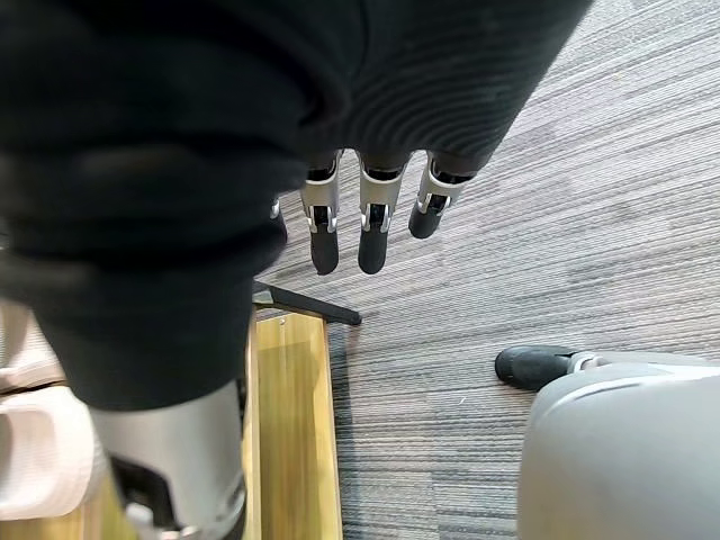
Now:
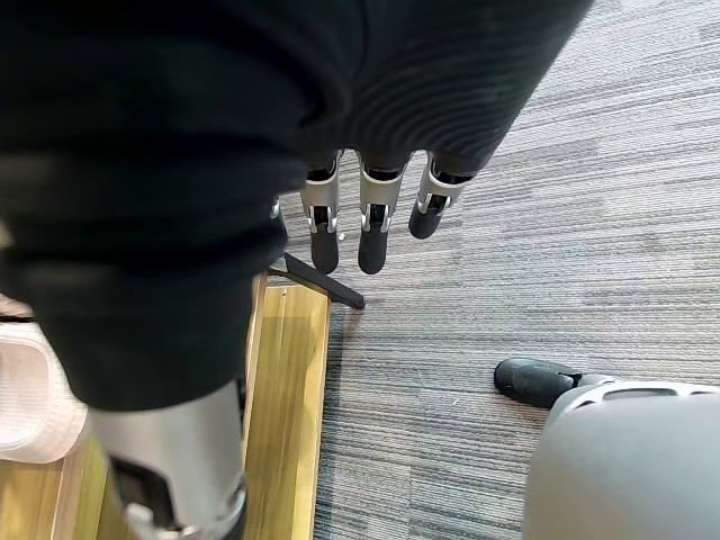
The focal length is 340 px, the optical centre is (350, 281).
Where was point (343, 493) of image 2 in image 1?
[370, 509]
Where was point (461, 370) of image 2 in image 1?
[463, 368]
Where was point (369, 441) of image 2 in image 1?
[387, 453]
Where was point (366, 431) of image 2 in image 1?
[382, 444]
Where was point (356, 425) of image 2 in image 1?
[371, 440]
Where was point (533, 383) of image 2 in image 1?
[533, 368]
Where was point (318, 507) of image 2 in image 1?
[348, 528]
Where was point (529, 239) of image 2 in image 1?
[505, 229]
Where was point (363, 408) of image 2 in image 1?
[376, 422]
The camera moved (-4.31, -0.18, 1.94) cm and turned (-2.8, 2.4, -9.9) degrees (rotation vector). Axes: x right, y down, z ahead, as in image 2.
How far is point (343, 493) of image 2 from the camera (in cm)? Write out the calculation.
Same point in image 1: (370, 509)
Lens distortion: small
Without the rotation = (370, 509) rotated by (2.8, -2.4, 9.9) degrees = (319, 485)
Disparity in x = 319 - 343 = -24 px
Pixels from centre = 319 - 350 = -31 px
Depth = (focal length * move right - pixels from centre * move ahead) / disparity = (340 * (-4.31) - (-31) * 1.94) / (-24) = (-1465.4 - (-60.14)) / (-24) = -1405.26 / (-24) = 58.6 cm
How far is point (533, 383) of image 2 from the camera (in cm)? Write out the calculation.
Same point in image 1: (533, 368)
Lens distortion: small
Without the rotation = (533, 368) rotated by (2.8, -2.4, 9.9) degrees = (497, 377)
Disparity in x = 497 - 533 = -36 px
Pixels from centre = 497 - 350 = 147 px
Depth = (focal length * move right - pixels from centre * move ahead) / disparity = (340 * (-4.31) - 147 * 1.94) / (-36) = (-1465.4 - 285.18) / (-36) = -1750.58 / (-36) = 48.6 cm
